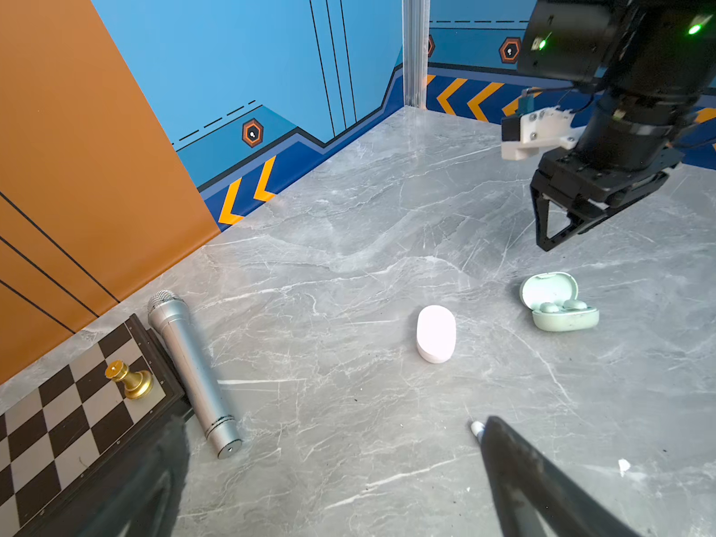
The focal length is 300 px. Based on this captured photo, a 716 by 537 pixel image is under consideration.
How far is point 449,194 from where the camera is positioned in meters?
0.52

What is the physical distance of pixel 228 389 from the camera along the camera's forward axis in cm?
34.7

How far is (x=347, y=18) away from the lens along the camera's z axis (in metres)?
0.58

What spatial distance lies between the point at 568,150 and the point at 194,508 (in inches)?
18.78

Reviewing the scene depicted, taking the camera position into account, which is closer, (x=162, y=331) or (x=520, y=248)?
(x=162, y=331)

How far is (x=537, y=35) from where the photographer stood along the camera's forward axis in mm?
247

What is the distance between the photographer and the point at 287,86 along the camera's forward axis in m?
0.55

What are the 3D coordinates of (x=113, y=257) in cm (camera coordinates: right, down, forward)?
(-38.9, -1.6, 44.9)

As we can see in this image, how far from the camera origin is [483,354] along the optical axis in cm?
34.1

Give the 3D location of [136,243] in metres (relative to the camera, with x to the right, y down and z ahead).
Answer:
(-0.363, -0.039, 0.464)

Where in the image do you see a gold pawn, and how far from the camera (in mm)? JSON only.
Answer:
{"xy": [130, 379], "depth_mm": 301}

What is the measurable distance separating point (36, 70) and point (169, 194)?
19.6 cm

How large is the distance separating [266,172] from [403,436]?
0.50m

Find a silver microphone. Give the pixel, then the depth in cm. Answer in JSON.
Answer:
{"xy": [191, 368], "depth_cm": 33.3}

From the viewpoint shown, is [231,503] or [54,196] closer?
[231,503]

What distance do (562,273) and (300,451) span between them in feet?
1.14

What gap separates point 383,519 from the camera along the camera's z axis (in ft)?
0.86

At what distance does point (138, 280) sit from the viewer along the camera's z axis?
491 millimetres

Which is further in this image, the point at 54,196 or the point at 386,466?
the point at 54,196

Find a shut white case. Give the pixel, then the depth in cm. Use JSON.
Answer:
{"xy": [436, 333], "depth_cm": 33.5}
